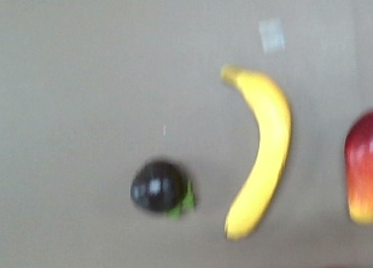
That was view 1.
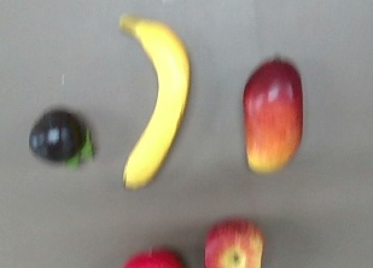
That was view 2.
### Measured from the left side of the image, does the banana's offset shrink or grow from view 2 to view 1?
Grow

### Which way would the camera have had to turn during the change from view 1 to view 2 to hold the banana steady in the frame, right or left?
Left

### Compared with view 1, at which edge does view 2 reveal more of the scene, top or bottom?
Bottom

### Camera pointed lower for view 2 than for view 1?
Yes

